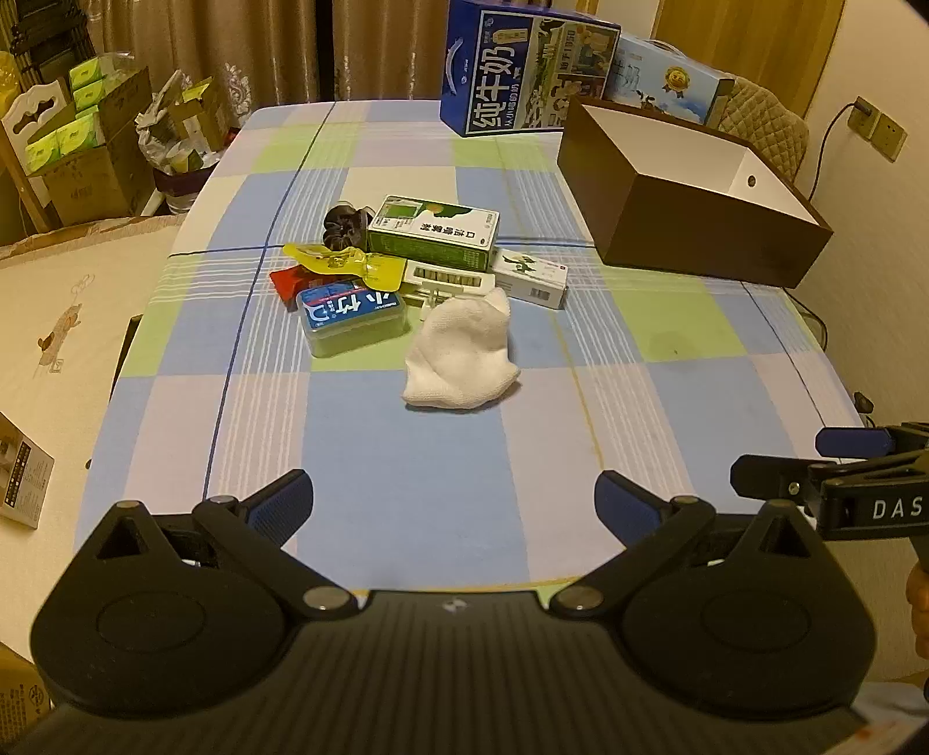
[INFO] distance camera to the blue-lidded box at (517, 61): 53.2 centimeters
[INFO] the white cloth at (459, 365) grip opening: 7.7 centimeters
[INFO] range the blue-lidded box at (517, 61) to the white cloth at (459, 365): 51.8 centimeters
